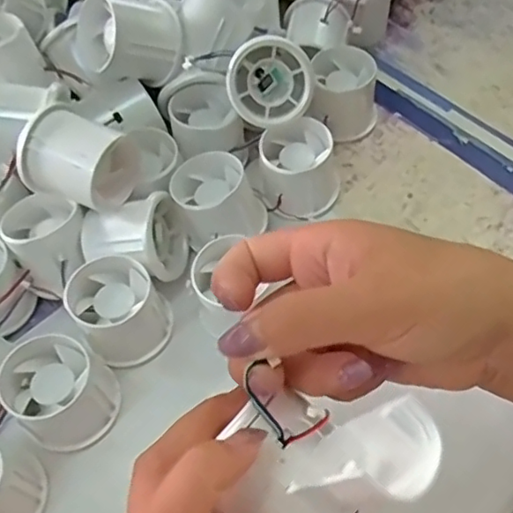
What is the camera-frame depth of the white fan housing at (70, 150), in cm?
37.3
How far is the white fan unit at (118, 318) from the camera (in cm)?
37.8
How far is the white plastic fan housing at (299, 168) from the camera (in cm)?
43.2
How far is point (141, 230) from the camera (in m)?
0.372
